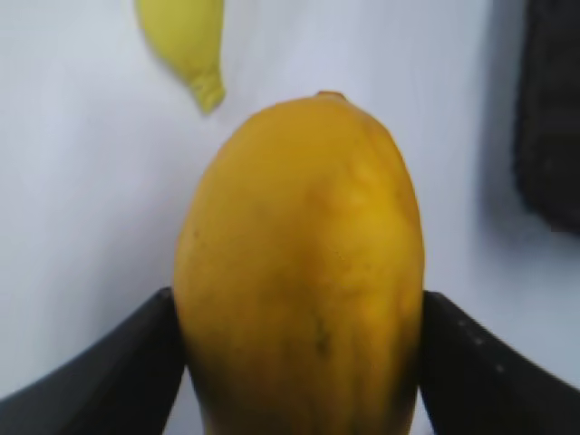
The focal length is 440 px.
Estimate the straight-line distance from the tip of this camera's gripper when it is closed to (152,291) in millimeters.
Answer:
70

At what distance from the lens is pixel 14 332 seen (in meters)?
0.154

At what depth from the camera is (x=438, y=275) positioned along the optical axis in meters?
0.191

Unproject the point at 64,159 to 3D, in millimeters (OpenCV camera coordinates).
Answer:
(-77, -15, 151)

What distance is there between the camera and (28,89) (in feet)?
0.478

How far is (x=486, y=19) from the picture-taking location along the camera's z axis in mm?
183

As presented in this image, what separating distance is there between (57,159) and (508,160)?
0.176m

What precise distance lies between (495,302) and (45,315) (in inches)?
7.11

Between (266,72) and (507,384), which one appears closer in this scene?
(507,384)

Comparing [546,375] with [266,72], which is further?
[266,72]

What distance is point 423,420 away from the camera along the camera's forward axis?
200 millimetres

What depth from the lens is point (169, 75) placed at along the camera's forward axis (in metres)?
0.158

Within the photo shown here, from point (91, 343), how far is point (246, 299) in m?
0.107

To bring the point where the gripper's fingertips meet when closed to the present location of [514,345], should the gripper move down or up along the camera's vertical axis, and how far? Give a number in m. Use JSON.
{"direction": "down", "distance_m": 0.031}

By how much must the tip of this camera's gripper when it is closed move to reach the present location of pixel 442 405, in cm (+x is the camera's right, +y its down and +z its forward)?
(3.2, 1.4, -1.7)

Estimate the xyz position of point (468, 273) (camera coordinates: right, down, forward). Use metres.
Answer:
(0.076, 0.030, 0.194)

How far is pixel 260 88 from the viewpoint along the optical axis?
16.4 cm

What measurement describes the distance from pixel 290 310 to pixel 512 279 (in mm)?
155

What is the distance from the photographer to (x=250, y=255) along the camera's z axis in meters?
0.082

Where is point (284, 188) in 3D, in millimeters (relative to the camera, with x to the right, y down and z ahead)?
(-2, -3, 82)

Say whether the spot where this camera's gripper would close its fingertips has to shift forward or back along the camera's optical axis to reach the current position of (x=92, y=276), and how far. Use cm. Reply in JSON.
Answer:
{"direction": "forward", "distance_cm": 3.8}

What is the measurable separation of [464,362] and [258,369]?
4.2 cm

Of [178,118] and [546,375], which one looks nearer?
[546,375]

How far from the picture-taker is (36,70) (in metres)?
0.146

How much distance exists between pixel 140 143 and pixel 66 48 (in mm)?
38
